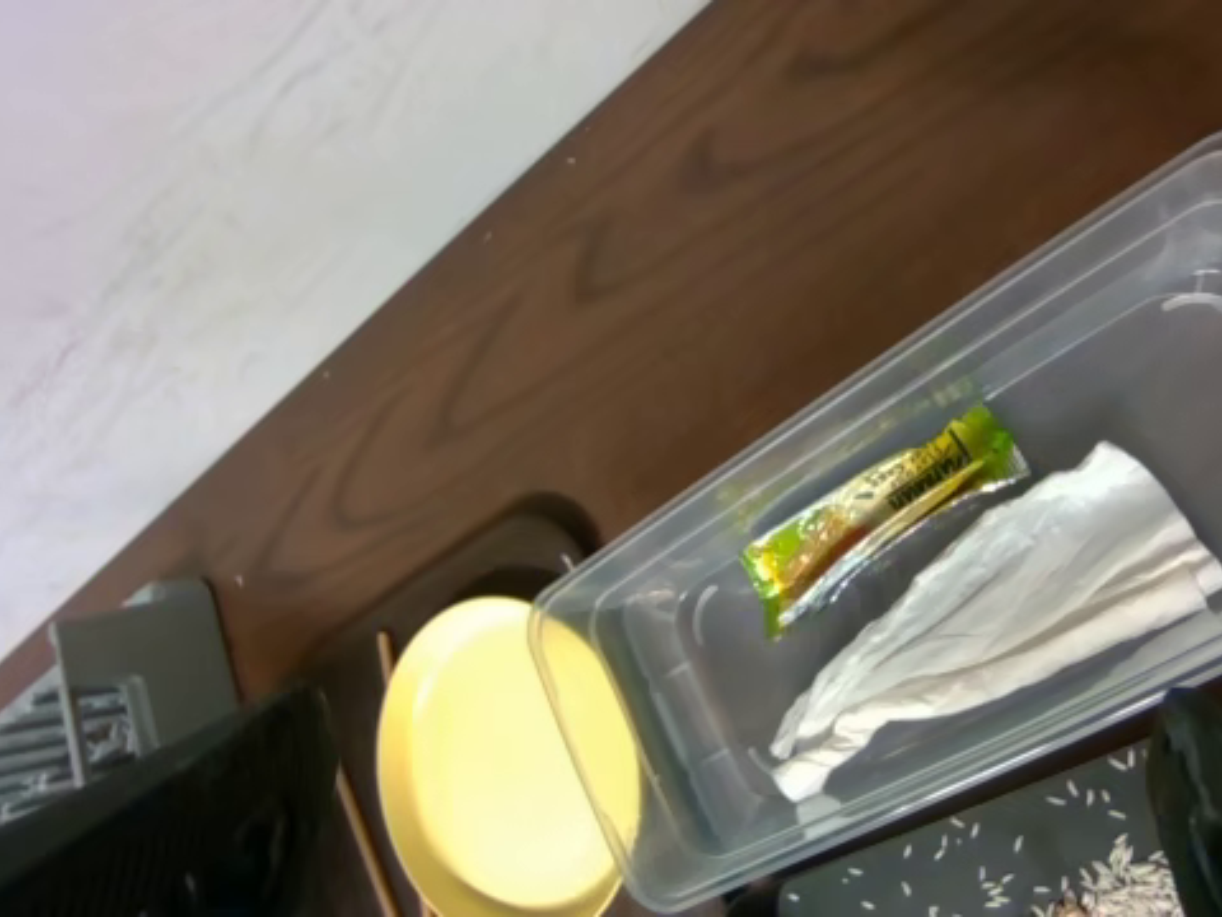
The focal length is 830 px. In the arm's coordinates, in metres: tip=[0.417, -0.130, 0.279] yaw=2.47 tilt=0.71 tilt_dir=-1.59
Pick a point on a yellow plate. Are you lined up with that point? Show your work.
Yellow plate: at (487, 811)
Where the gripper would land, going straight down: (1041, 610)
Gap right in the picture ≈ -0.308 m
Gap up in the picture ≈ -0.127 m
Picture right, in the arm's axes = (cos(yaw), sin(yaw)) = (cos(2.47), sin(2.47)) = (-0.783, 0.622)
Picture up, in the arm's axes = (-sin(yaw), cos(yaw)) = (-0.622, -0.783)
Move = gap right · picture right + gap up · picture up = -0.308 · (-0.783, 0.622) + (-0.127) · (-0.622, -0.783) = (0.320, -0.092) m
Goal = tip + move = (0.417, -0.130) + (0.320, -0.092) = (0.737, -0.222) m
Length of the move = √(0.320² + (-0.092)²) = 0.333 m
Lined up (within 0.02 m)? 0.333 ≥ 0.02, so no
